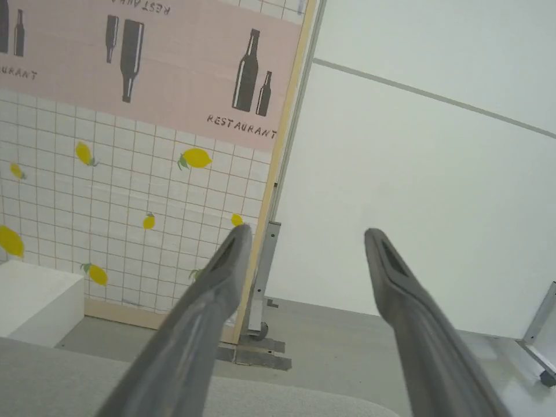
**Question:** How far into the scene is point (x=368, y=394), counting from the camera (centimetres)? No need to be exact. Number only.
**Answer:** 83

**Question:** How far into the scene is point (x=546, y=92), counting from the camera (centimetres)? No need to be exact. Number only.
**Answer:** 82

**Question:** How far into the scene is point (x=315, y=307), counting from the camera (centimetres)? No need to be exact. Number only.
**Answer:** 110

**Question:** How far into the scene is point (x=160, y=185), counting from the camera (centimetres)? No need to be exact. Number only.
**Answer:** 78

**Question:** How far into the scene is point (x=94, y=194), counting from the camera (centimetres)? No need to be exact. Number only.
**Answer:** 79

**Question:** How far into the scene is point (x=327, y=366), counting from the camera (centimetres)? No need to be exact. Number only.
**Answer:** 91

